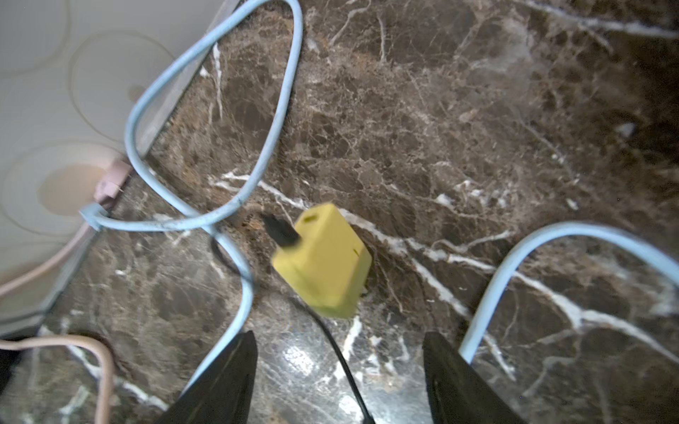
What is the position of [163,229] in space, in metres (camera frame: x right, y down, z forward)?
(-0.126, 0.012, 0.173)

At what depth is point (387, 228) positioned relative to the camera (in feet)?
0.518

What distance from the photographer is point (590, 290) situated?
0.130m

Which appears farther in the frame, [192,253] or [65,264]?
[65,264]

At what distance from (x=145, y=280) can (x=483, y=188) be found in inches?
10.27

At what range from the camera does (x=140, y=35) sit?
22.4 centimetres

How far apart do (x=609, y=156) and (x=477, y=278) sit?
99mm

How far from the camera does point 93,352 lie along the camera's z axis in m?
0.191

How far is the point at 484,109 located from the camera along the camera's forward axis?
0.508 feet

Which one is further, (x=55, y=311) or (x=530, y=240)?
(x=55, y=311)

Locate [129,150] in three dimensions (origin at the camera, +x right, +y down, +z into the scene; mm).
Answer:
(-176, -49, 202)

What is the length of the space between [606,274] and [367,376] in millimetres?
144

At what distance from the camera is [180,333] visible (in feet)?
0.592

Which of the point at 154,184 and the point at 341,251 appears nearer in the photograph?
the point at 341,251

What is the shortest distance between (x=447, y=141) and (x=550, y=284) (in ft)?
0.321

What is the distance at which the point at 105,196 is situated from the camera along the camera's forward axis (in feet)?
0.735

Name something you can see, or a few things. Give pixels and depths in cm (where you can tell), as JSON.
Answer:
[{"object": "yellow charger", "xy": [323, 260], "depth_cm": 12.2}, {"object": "black USB plug", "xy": [280, 231]}]

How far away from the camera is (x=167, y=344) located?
18.2 centimetres
